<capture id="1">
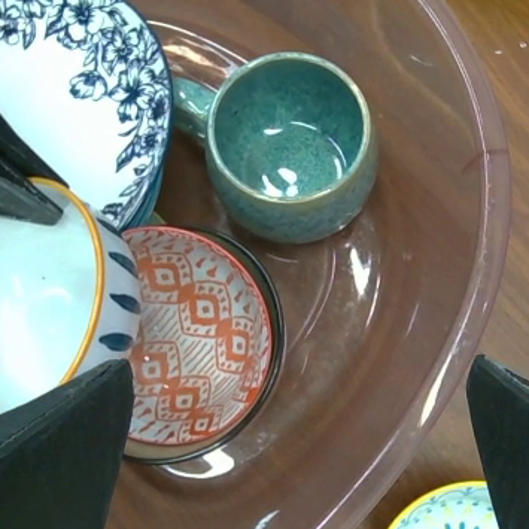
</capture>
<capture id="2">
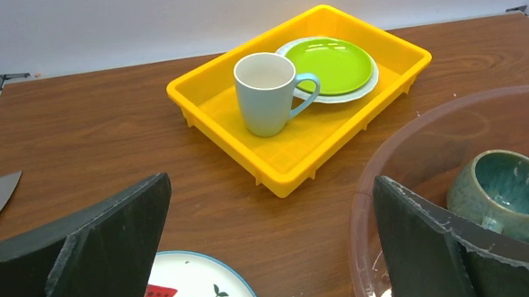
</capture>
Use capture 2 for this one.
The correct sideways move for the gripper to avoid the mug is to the right.
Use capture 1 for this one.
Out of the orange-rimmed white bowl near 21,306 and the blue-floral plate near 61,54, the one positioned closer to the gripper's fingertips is the orange-rimmed white bowl.
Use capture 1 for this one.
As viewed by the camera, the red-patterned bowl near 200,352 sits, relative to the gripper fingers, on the left.
